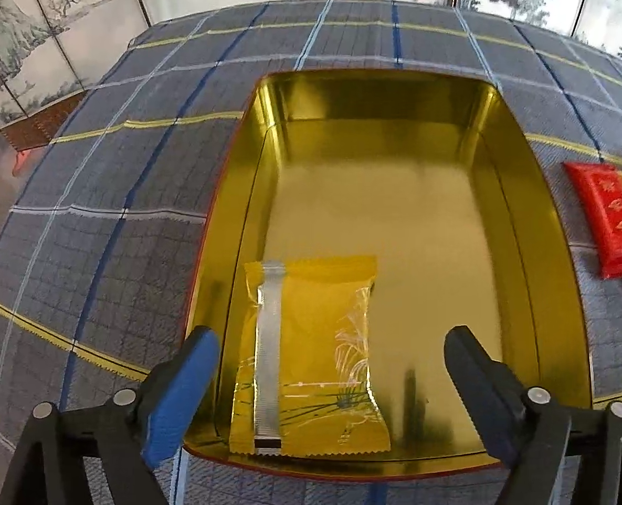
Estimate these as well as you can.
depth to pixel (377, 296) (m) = 0.177
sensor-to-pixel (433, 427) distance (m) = 0.139
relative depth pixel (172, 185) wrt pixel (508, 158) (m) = 0.051
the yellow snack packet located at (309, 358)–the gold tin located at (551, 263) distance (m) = 0.134
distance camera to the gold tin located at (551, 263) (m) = 0.136
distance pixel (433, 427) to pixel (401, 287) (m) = 0.080
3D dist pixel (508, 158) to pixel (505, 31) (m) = 0.352
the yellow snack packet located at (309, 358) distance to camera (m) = 0.144
